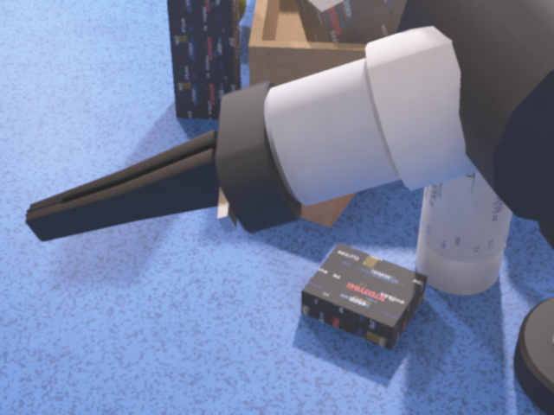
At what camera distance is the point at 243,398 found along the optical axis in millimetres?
760

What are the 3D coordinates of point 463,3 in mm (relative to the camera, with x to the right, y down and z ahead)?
(83, -91, 426)

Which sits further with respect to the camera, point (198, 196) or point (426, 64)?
point (198, 196)

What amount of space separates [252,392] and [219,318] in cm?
8.5

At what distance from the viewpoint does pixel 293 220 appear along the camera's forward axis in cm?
46.1

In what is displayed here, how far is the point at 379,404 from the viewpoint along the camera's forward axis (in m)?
0.756

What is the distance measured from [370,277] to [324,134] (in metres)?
0.399

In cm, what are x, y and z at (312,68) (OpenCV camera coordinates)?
(3.5, -13.7, 94.8)

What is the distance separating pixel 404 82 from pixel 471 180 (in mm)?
355

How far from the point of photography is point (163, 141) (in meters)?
1.019

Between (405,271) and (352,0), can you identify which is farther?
(352,0)

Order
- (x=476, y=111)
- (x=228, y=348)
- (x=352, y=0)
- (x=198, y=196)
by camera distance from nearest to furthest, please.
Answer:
(x=476, y=111), (x=198, y=196), (x=228, y=348), (x=352, y=0)

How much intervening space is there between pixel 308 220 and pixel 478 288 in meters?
0.176

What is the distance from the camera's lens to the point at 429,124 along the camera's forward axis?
42.3 centimetres

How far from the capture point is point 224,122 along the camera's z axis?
468mm

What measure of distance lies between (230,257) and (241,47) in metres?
0.370

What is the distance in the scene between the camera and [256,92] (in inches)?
18.75

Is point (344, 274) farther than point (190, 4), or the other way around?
point (190, 4)

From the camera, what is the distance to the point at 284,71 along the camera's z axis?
37.50 inches

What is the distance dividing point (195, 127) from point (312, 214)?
0.648 feet

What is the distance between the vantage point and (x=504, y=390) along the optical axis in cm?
76.7

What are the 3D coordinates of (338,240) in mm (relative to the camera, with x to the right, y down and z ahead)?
(58, 31, 901)

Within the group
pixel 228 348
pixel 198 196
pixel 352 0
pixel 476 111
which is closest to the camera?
pixel 476 111
